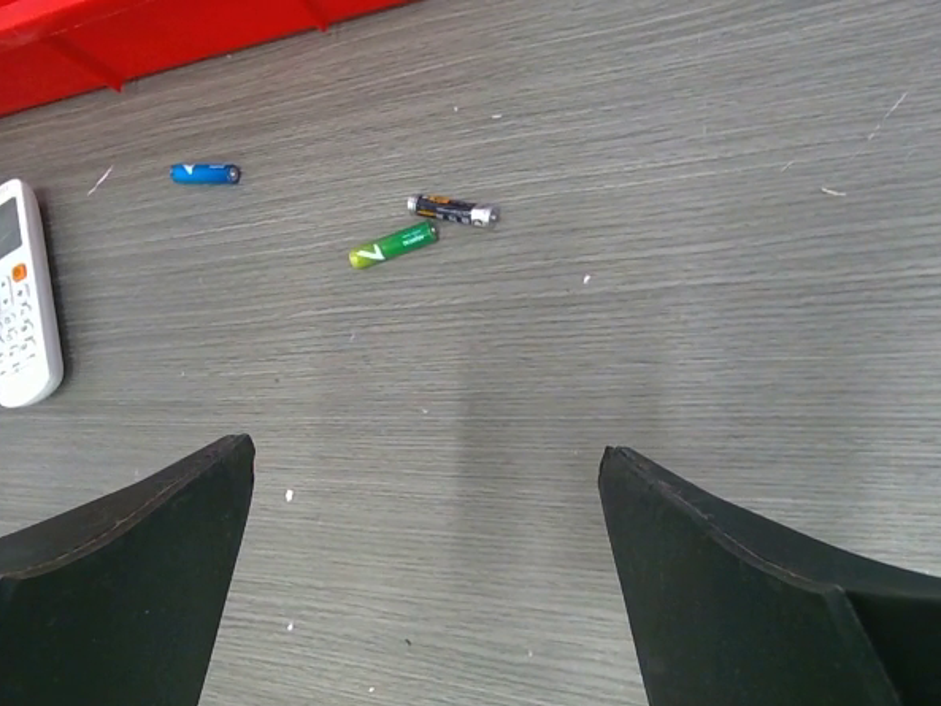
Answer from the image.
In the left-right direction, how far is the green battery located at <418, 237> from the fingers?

Left 0.6 centimeters

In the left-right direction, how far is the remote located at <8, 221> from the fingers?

Left 26.1 centimeters

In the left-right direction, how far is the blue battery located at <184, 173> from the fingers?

Left 13.7 centimeters

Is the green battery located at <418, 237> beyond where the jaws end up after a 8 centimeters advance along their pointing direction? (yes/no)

Yes

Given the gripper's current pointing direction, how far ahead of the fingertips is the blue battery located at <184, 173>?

Roughly 22.5 centimeters

